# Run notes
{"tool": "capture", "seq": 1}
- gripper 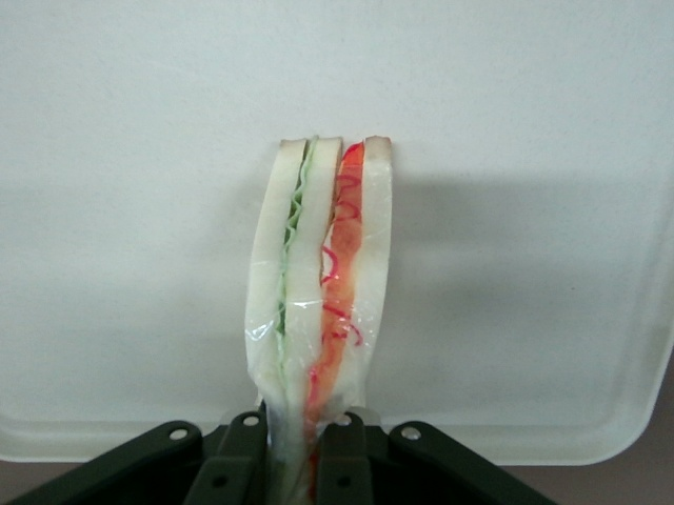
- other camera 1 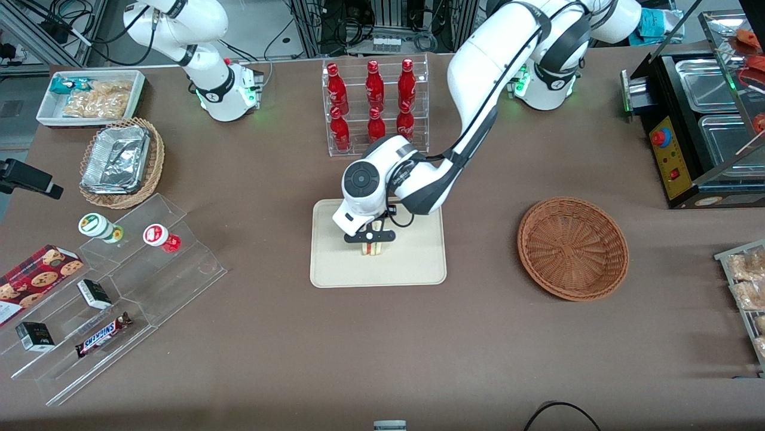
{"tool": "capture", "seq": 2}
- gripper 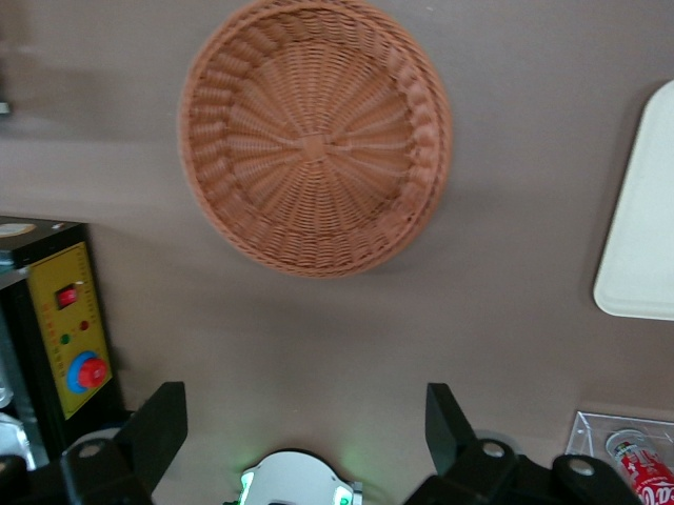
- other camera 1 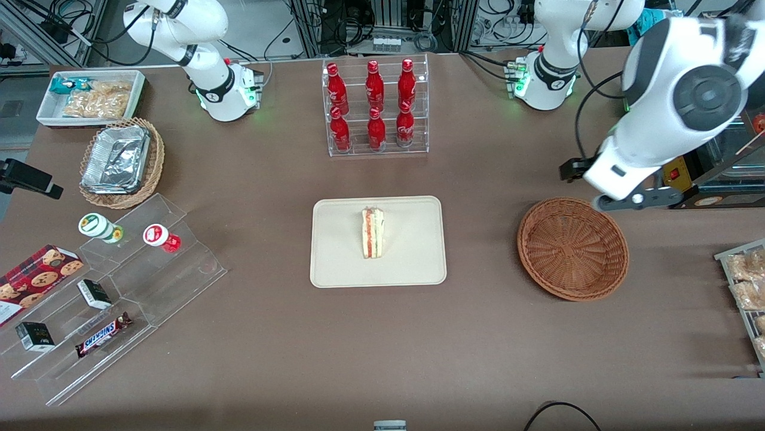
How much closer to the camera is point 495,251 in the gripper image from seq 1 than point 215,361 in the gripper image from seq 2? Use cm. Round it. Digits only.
43
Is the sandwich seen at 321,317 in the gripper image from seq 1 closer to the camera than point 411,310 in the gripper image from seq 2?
yes
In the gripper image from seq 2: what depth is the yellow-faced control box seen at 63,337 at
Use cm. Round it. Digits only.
54
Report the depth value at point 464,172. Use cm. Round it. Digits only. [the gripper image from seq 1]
18
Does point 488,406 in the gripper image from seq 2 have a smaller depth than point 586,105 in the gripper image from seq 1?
no
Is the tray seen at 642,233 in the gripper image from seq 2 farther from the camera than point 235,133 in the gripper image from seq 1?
yes
